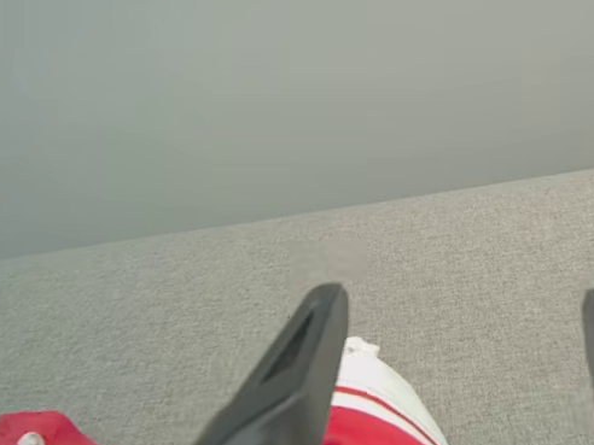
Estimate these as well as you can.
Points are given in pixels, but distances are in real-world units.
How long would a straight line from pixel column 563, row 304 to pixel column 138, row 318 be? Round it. 9 in
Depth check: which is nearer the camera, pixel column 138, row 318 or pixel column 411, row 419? pixel column 411, row 419
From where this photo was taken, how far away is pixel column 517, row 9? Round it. 20 in
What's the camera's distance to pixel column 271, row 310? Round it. 13 in
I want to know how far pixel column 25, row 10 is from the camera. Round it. 24 in
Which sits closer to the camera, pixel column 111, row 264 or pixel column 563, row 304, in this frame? pixel column 563, row 304
